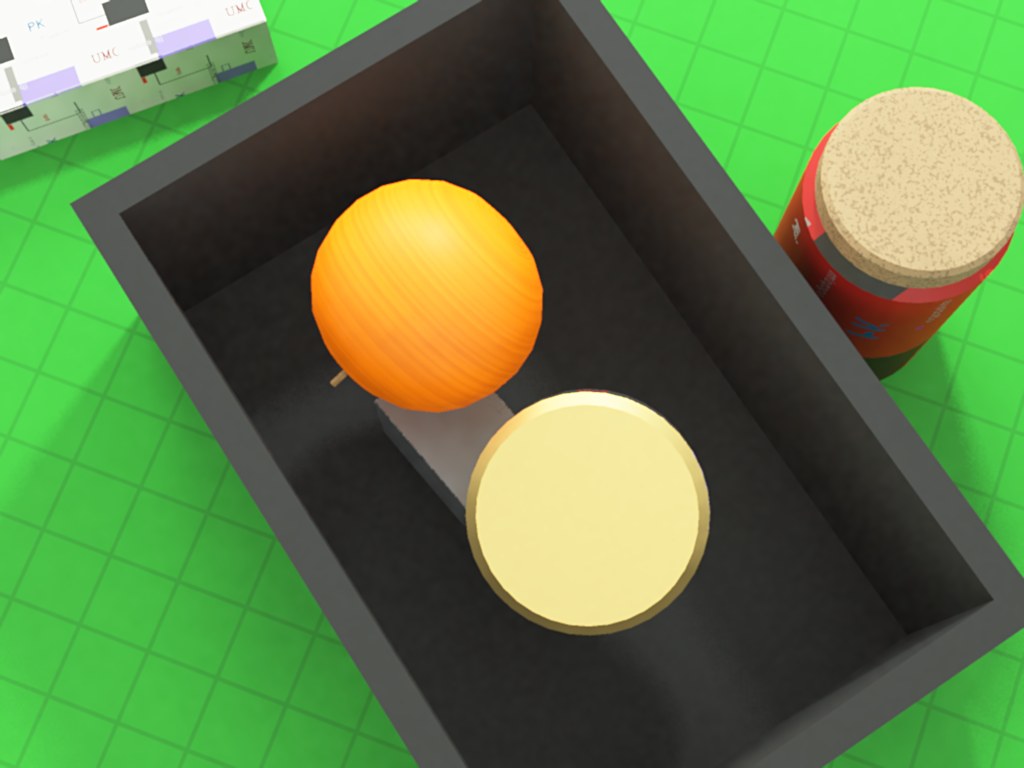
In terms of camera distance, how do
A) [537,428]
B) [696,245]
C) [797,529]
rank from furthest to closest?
[797,529] > [696,245] > [537,428]

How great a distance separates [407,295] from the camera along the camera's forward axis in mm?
534

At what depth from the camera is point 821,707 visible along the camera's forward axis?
1.849 feet

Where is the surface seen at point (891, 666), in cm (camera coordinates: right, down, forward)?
(12.7, 9.5, 53.7)

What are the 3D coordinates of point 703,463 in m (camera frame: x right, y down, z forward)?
(0.079, 0.033, 0.657)

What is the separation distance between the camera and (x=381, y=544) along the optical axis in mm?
648

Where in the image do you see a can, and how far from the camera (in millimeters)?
[587, 512], 552 millimeters

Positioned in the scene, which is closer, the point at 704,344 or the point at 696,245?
the point at 696,245

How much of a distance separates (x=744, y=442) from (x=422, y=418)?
5.53 inches

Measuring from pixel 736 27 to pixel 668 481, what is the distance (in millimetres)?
254

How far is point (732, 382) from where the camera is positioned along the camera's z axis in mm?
660

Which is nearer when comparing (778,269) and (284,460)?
(778,269)

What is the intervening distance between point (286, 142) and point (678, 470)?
7.39 inches

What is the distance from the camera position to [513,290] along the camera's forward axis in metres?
0.548

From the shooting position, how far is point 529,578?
0.555 meters

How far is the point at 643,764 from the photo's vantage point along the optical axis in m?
0.626

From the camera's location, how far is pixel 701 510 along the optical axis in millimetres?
551

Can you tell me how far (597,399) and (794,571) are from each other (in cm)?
14.4
